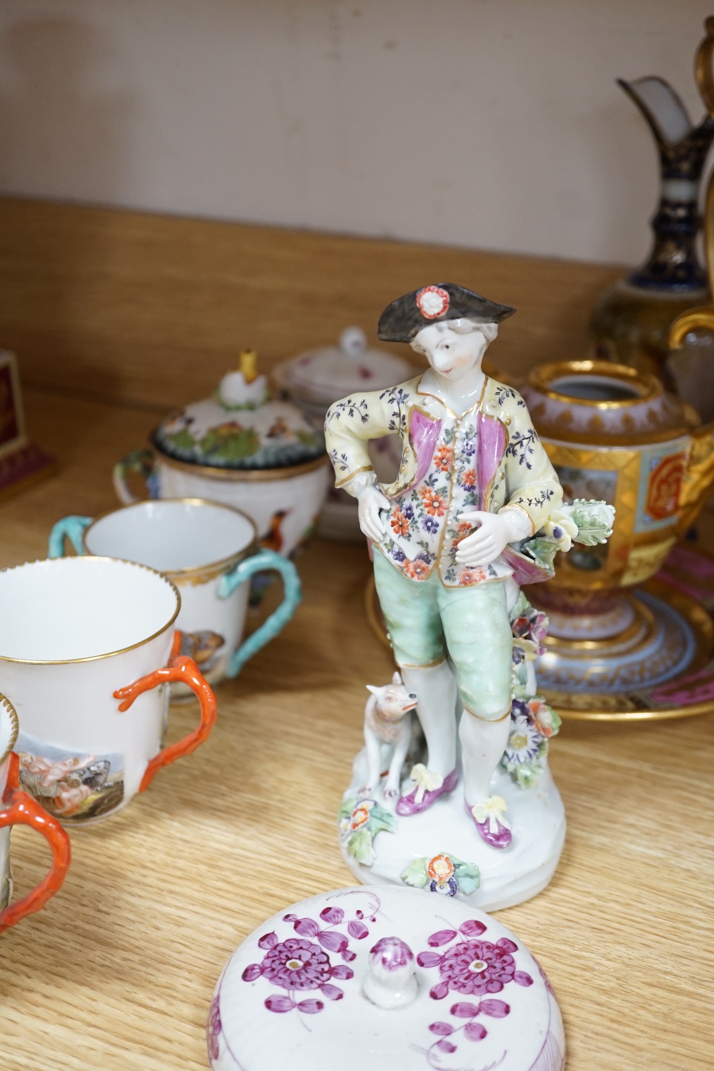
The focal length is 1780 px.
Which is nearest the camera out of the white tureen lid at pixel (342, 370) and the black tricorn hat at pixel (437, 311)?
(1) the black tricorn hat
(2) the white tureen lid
1
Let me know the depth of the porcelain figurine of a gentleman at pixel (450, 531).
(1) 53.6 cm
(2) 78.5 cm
1
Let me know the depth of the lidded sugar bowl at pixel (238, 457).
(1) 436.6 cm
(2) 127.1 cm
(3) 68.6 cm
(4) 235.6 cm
3
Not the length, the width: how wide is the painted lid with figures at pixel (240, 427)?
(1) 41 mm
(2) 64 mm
2
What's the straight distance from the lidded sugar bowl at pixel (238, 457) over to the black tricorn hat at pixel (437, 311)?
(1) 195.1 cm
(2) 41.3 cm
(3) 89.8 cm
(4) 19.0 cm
4
